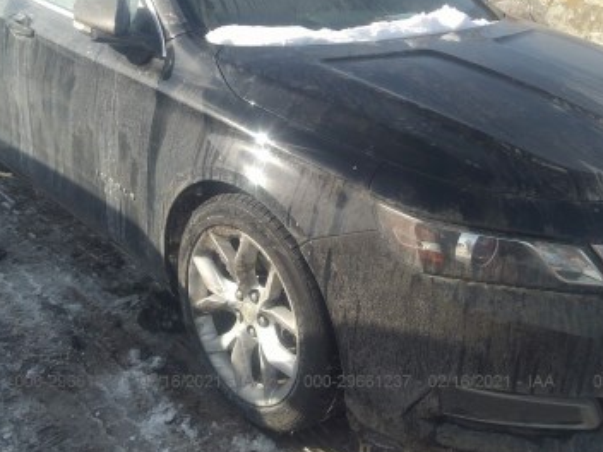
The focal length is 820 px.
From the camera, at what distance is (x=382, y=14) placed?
327cm

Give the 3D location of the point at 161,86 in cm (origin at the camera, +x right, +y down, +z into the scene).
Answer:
(-48, -48, 279)

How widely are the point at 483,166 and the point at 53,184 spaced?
2061 millimetres

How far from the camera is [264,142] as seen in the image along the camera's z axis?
2.42 metres

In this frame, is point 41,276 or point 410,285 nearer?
point 410,285

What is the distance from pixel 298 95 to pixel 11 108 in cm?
178

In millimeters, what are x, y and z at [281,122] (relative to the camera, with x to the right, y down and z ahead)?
(-59, -310, 2420)

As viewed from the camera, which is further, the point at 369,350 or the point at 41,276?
the point at 41,276

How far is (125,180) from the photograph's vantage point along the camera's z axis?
9.90 feet

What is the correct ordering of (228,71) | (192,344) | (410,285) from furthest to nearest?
(192,344) > (228,71) > (410,285)

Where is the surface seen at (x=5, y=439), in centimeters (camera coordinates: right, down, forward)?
(-94, 68, 265)

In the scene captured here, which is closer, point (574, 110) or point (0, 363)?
point (574, 110)

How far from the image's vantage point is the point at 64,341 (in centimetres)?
317

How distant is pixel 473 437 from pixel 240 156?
1.05 metres

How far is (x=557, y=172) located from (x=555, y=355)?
48 centimetres

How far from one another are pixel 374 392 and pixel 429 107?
2.79 ft

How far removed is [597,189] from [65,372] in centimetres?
194

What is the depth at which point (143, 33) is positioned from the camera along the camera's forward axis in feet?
9.38

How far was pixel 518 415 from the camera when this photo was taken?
2224 millimetres

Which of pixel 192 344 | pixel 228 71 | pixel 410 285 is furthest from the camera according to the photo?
pixel 192 344

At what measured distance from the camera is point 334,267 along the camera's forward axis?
7.48 feet

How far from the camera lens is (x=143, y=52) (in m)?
2.84

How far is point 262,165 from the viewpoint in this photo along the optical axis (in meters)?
2.42
